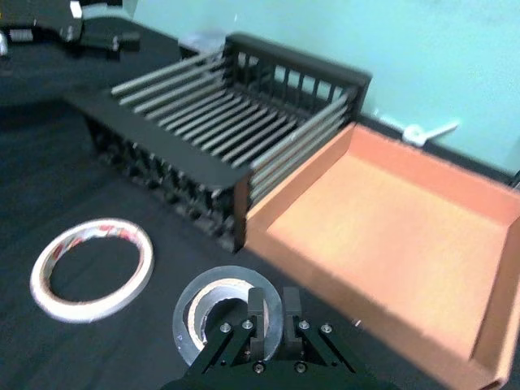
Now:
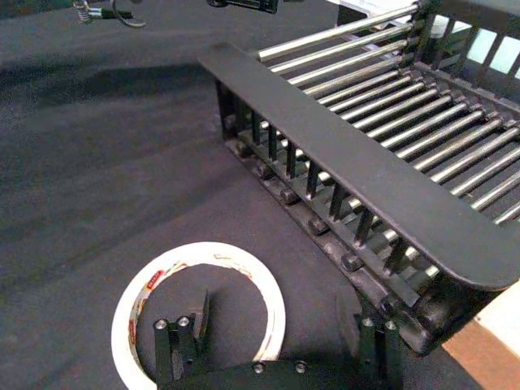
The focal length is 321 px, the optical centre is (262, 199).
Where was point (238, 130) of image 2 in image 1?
[107, 145]
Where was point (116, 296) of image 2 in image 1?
[29, 267]
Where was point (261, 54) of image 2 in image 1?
[114, 89]
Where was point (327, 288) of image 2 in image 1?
[179, 232]
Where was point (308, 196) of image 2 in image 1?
[160, 179]
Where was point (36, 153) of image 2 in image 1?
out of view
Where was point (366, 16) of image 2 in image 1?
[198, 54]
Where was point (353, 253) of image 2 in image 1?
[191, 207]
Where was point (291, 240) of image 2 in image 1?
[154, 211]
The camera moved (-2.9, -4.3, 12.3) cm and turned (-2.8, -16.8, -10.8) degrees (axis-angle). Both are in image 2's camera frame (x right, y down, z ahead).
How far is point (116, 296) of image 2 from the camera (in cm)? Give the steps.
In image 1: (29, 267)
Lens distortion: small
Corrected for the turn = (29, 267) rotated by (2.8, 16.8, 10.8) degrees = (145, 212)
Disparity in y = 212 - 296 = -84 px
Pixels from centre = 212 - 199 = 13 px
Depth = (focal length · move down - pixels from centre · move ahead) / disparity = (321 · (-4.3) - 13 · 12.3) / (-84) = (-1380.3 - 159.9) / (-84) = -1540.2 / (-84) = 18.3 cm
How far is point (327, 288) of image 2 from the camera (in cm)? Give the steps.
In image 1: (179, 232)
Lens distortion: small
Corrected for the turn = (179, 232) rotated by (2.8, 16.8, 10.8) degrees = (271, 209)
Disparity in y = 209 - 288 = -79 px
Pixels from centre = 209 - 199 = 10 px
Depth = (focal length · move down - pixels from centre · move ahead) / disparity = (321 · (-4.3) - 10 · 12.3) / (-79) = (-1380.3 - 123) / (-79) = -1503.3 / (-79) = 19.0 cm
